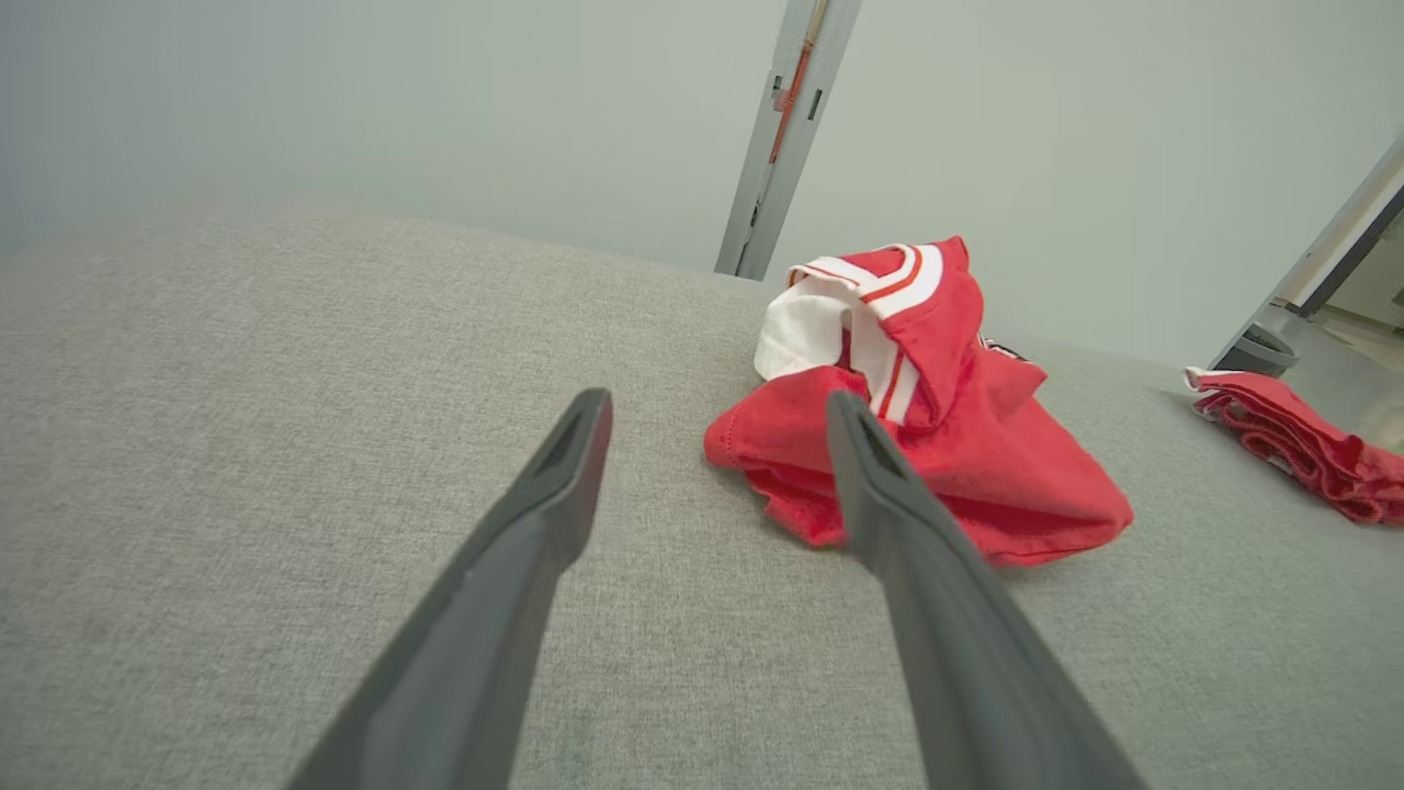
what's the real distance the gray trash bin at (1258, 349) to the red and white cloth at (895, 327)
Approx. 132.5 cm
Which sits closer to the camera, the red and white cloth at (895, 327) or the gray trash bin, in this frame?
The red and white cloth
